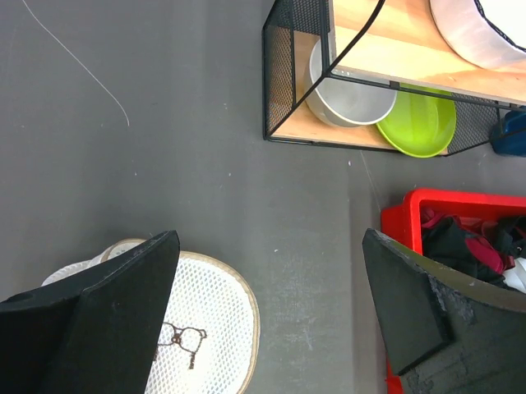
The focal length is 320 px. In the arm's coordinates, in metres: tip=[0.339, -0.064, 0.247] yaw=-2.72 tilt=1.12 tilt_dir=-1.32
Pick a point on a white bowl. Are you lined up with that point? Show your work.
White bowl: at (340, 103)
Where the gripper would land, going straight down: (208, 255)
Error right in the image ≈ 0.161 m
Error up in the image ≈ 0.198 m
Image right, in the arm's axes = (cos(yaw), sin(yaw)) = (cos(-2.72), sin(-2.72)) = (-0.912, -0.409)
Image up, in the arm's axes = (-sin(yaw), cos(yaw)) = (0.409, -0.912)
Move = error right × image right + error up × image up = 0.161 × (-0.912, -0.409) + 0.198 × (0.409, -0.912) = (-0.066, -0.246) m
Goal = tip + move = (0.339, -0.064) + (-0.066, -0.246) = (0.273, -0.310) m
Distance to move = √((-0.066)² + (-0.246)²) = 0.255 m
Lined up (within 0.02 m)? 0.255 ≥ 0.02, so no
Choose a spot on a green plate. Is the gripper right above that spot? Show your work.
Green plate: at (419, 126)
Where the gripper would land, going straight down: (208, 255)
Error right in the image ≈ 0.301 m
Error up in the image ≈ 0.192 m
Image right, in the arm's axes = (cos(yaw), sin(yaw)) = (cos(-2.72), sin(-2.72)) = (-0.912, -0.409)
Image up, in the arm's axes = (-sin(yaw), cos(yaw)) = (0.409, -0.912)
Move = error right × image right + error up × image up = 0.301 × (-0.912, -0.409) + 0.192 × (0.409, -0.912) = (-0.196, -0.298) m
Goal = tip + move = (0.339, -0.064) + (-0.196, -0.298) = (0.143, -0.362) m
Distance to move = √((-0.196)² + (-0.298)²) = 0.357 m
Lined up (within 0.02 m)? 0.357 ≥ 0.02, so no
